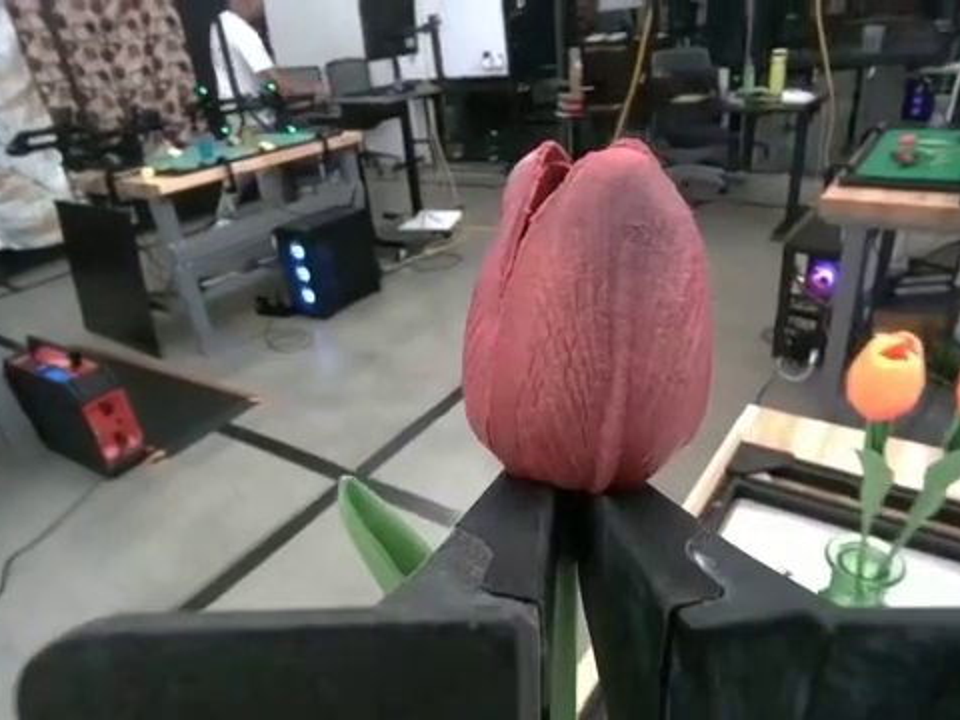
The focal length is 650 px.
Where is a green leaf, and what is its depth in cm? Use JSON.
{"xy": [879, 473], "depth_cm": 35.1}
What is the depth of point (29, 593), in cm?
186.4
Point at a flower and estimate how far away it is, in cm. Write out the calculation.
Location: (887, 371)
Edges: (886, 335), (886, 421)
Span in the image = 421 - 335 = 86 px
Real span ~ 4.3 cm
Distance from the camera = focal length * real span / span in the image = 650 * 4.3 / 86 = 32.5 cm
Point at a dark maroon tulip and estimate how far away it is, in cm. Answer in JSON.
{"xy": [589, 321], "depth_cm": 8.3}
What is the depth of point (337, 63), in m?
4.310
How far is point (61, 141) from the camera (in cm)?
314.7
